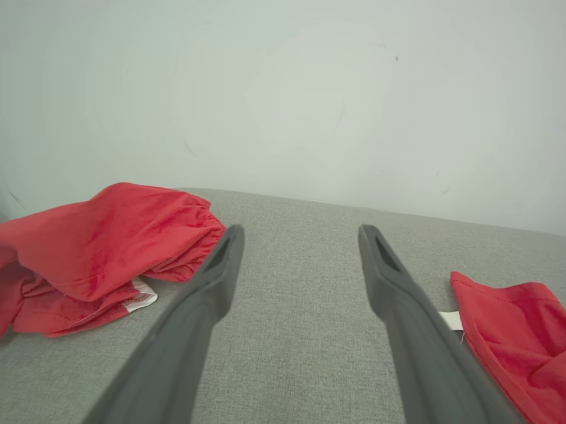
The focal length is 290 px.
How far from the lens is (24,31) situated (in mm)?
544

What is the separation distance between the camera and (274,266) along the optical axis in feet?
1.02

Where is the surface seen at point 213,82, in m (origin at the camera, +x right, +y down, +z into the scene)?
(-0.131, -0.246, 0.556)

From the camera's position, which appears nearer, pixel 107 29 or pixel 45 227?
pixel 45 227

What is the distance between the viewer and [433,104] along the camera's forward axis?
534 millimetres

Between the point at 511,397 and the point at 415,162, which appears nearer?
the point at 511,397

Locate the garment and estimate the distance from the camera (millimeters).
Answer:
(540, 354), 225 millimeters

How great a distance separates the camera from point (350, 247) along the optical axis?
0.35 meters

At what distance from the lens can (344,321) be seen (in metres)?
0.25

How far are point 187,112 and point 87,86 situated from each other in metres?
0.20

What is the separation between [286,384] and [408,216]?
345 millimetres

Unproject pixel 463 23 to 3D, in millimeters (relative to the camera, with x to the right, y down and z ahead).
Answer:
(311, -327, 477)

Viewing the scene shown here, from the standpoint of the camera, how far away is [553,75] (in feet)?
1.62

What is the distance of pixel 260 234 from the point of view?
1.193 feet

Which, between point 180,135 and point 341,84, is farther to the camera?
point 180,135

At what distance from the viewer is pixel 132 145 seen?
2.033 ft

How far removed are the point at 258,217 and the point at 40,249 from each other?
23.9 centimetres

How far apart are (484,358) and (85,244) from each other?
0.35 meters
